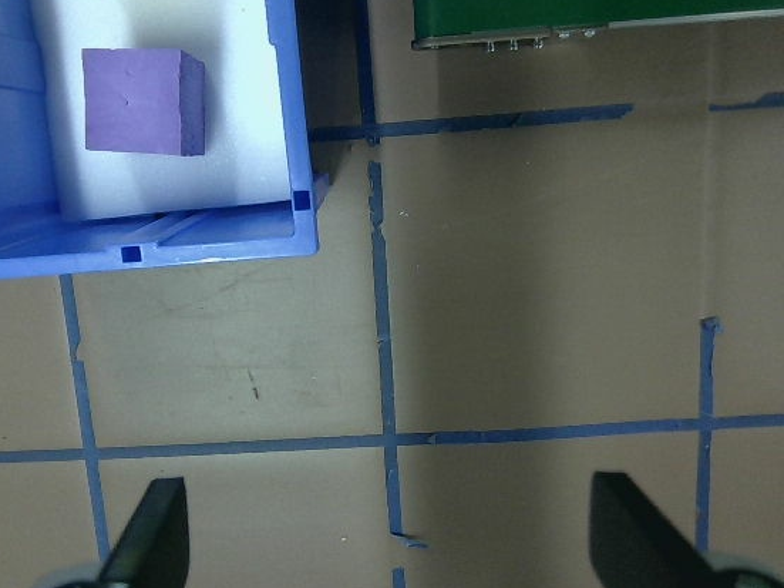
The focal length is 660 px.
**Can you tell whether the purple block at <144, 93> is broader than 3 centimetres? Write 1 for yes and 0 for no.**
1

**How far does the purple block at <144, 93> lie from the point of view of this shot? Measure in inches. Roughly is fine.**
Roughly 15 inches from the viewpoint.

